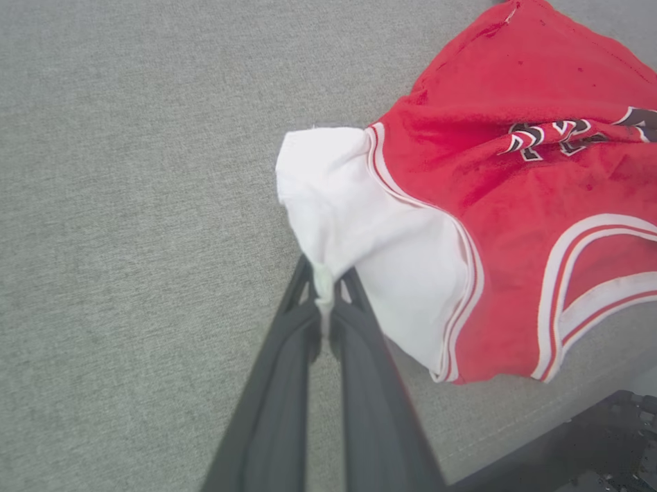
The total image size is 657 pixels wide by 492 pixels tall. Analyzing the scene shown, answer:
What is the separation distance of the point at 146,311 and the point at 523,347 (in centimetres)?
20.7

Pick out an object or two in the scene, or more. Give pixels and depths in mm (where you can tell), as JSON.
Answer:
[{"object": "dark letters", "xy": [583, 128], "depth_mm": 218}, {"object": "white side panel", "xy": [368, 225]}]

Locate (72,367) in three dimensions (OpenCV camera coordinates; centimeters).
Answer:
(-12.3, 5.8, 16.5)

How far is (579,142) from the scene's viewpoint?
22.7 cm

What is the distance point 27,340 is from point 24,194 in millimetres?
82

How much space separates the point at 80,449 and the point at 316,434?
10.9 cm

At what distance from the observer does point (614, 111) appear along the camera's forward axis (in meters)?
0.22

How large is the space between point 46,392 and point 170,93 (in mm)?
185

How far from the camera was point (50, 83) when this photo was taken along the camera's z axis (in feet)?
0.73

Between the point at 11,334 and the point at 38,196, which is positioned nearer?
the point at 11,334

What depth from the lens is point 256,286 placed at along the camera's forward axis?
0.19 meters

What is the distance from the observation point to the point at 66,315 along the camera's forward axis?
171mm

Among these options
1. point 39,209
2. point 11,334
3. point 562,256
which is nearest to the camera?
point 11,334

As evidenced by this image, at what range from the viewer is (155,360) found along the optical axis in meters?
0.17

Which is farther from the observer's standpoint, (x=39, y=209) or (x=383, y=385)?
(x=39, y=209)

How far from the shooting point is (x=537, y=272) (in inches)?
8.03

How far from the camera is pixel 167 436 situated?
164 millimetres

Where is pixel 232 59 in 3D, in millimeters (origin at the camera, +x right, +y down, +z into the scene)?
(-70, -136, 244)
